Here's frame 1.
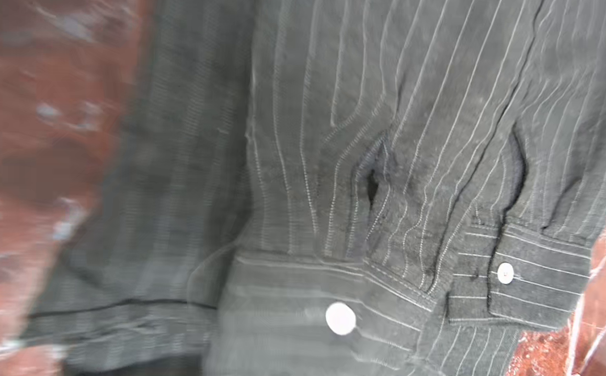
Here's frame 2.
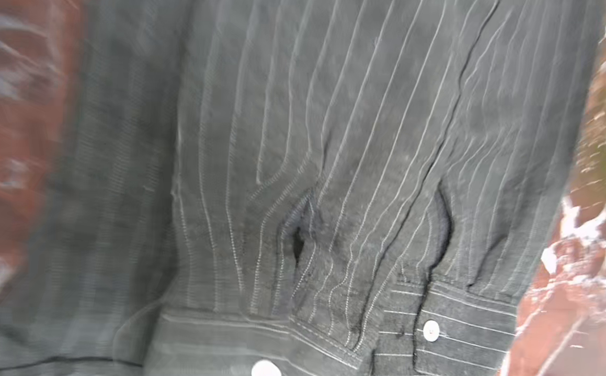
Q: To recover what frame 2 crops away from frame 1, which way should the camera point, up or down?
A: down
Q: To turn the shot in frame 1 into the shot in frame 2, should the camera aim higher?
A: yes
